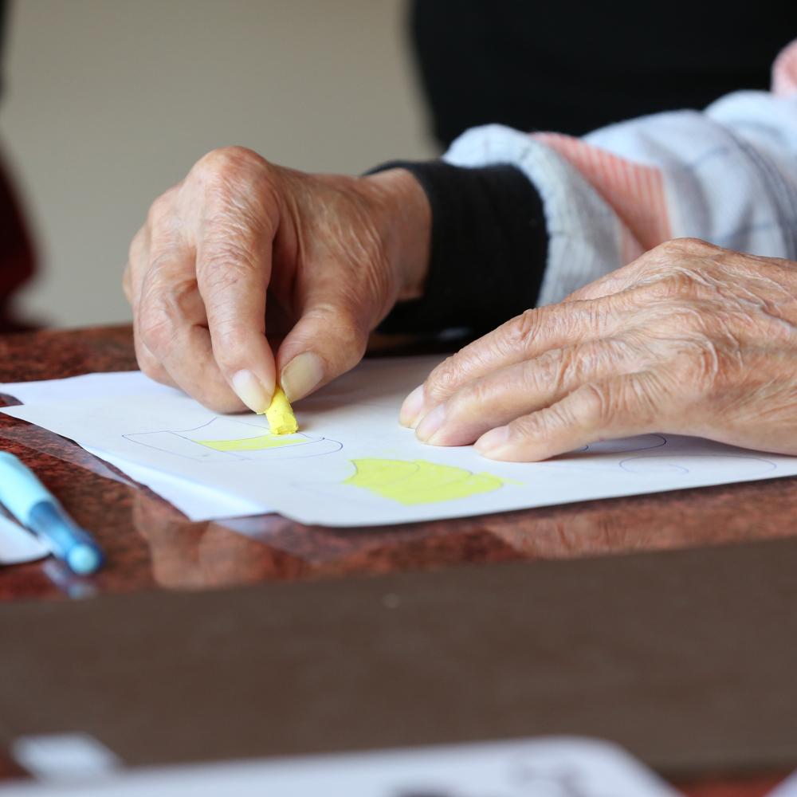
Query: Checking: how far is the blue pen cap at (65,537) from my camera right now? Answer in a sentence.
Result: The z-distance from the camera to the blue pen cap at (65,537) is 0.422m.
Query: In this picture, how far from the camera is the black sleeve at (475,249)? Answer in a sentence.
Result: The z-distance from the camera to the black sleeve at (475,249) is 0.685m.
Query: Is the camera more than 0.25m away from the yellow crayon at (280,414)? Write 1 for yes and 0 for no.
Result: 1
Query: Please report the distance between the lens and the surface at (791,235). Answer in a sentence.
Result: The range from the camera to the surface at (791,235) is 0.698m.
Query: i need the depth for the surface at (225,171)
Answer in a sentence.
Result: The photo places the surface at (225,171) at a depth of 0.591m.
